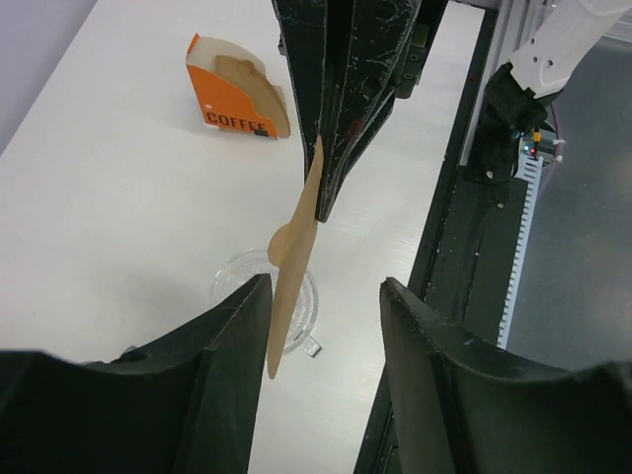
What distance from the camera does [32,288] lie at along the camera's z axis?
1.911 feet

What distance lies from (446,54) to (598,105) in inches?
10.77

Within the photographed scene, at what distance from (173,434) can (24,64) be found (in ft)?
2.712

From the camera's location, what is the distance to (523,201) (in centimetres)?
60.8

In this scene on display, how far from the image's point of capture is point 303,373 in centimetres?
54.7

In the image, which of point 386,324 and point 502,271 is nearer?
point 386,324

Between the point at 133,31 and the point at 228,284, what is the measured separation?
23.03 inches

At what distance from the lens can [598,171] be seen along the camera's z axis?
2.041 ft

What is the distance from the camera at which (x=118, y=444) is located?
0.159 feet

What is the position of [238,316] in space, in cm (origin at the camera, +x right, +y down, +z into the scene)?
(-2.1, 2.0, 10.0)

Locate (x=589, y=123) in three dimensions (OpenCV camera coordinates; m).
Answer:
(0.455, -0.193, 0.647)

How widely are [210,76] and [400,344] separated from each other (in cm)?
53.4

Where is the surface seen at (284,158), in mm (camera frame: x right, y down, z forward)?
(-60, -130, 637)

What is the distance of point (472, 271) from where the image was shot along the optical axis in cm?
58.1

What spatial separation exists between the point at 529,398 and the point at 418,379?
42 millimetres

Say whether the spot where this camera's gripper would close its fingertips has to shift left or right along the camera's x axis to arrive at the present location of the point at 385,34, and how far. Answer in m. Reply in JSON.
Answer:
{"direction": "right", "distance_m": 0.022}

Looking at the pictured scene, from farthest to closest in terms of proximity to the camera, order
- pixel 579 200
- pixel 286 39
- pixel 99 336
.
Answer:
pixel 579 200
pixel 99 336
pixel 286 39

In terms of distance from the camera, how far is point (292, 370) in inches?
21.57

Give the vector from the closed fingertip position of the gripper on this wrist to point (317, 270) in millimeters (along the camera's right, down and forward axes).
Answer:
(-6, 30, 437)

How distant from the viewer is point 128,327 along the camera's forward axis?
56.6 cm

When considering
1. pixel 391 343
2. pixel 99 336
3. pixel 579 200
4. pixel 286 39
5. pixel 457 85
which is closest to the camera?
pixel 391 343

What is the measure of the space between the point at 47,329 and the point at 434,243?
0.595 m

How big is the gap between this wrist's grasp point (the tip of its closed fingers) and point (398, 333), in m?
0.047

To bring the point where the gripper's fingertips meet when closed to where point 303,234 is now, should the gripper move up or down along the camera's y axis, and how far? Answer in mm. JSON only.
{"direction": "up", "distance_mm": 21}

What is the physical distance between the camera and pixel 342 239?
0.599 meters

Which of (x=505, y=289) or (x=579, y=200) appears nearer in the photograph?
(x=505, y=289)

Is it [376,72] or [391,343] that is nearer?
[391,343]
